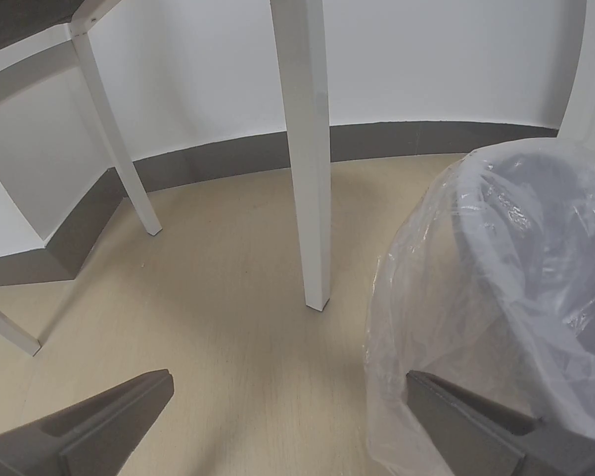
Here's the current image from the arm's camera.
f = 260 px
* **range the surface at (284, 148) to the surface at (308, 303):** 40.2 centimeters
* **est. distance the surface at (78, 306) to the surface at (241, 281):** 31.6 centimeters
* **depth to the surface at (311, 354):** 29.3 centimeters
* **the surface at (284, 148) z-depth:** 59.5 centimeters
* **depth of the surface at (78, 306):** 36.1 centimeters
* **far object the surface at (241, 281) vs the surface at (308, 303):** the surface at (241, 281)
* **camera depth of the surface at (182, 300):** 36.5 centimeters
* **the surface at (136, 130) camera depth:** 51.3 centimeters
